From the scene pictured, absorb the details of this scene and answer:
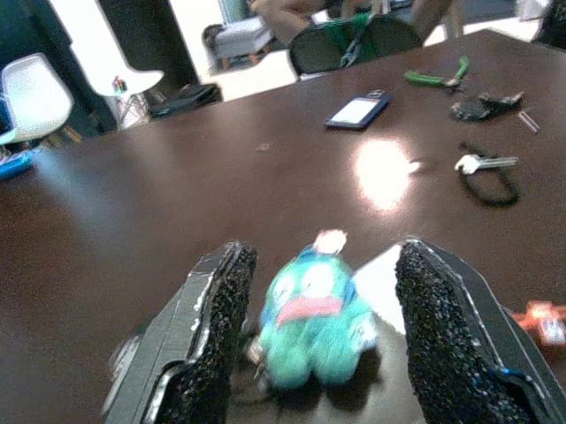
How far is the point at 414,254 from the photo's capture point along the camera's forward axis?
0.320ft

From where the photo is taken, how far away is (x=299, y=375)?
0.223 meters

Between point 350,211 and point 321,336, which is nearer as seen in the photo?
point 321,336

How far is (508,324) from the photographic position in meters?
0.069

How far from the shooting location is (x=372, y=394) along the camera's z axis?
223 millimetres

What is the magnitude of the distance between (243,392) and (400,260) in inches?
7.34

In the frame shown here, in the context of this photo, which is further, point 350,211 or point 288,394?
point 350,211

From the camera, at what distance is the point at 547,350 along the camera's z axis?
20.7 cm

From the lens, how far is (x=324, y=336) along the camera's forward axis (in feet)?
0.729

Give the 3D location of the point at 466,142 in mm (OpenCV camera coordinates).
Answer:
(212, -81, 421)

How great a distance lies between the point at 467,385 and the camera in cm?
6.7

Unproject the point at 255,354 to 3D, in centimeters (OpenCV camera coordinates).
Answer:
(-2.3, 10.6, 26.6)

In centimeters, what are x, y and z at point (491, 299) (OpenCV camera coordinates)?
(4.2, 1.8, 7.4)

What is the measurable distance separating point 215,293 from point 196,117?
2.752 ft

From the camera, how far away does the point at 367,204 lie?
0.383 metres

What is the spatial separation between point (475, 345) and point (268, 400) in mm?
201

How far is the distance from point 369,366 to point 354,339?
0.032m

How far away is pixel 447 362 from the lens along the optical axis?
2.92 inches

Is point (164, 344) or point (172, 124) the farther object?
point (172, 124)

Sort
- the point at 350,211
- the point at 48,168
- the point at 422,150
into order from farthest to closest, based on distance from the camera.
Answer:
the point at 48,168
the point at 422,150
the point at 350,211

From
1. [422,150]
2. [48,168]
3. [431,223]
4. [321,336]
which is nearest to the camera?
[321,336]

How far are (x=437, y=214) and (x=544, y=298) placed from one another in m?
0.119
